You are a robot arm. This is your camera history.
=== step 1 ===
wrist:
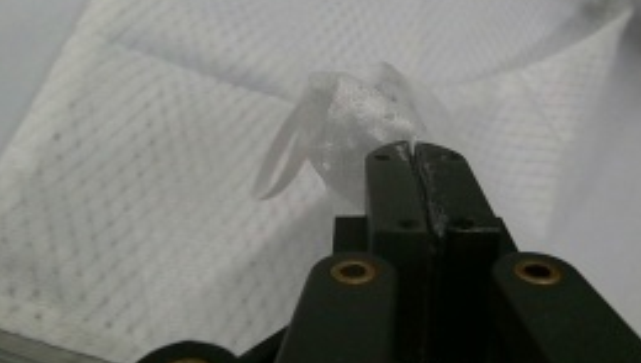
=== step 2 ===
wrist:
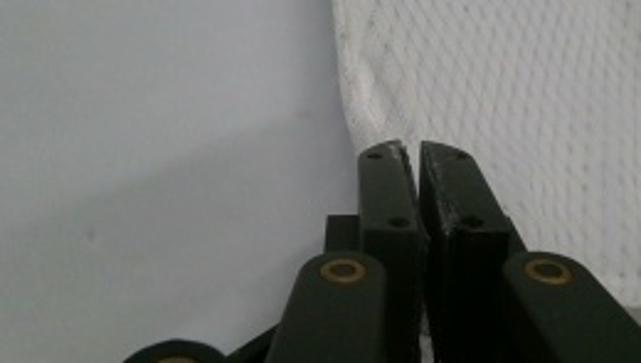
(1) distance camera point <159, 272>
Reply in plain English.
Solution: About 11 cm.
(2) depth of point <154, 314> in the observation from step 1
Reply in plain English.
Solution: I'd estimate 17 cm.
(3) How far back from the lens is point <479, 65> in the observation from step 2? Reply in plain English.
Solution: Close to 17 cm.
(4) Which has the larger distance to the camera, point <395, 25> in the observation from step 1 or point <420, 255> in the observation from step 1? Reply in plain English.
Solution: That's point <395, 25> in the observation from step 1.
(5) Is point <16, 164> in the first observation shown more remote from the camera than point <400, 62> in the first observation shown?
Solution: No.
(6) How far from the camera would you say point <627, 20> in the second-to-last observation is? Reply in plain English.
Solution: Somewhere near 33 cm.
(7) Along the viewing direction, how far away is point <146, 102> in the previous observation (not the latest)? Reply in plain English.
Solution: Approximately 21 cm.
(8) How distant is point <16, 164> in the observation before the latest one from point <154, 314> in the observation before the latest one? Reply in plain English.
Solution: I get 7 cm.
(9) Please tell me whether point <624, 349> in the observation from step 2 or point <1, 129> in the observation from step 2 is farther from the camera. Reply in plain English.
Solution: Point <1, 129> in the observation from step 2 lies farther out.
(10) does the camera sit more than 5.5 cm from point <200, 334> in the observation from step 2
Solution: Yes.
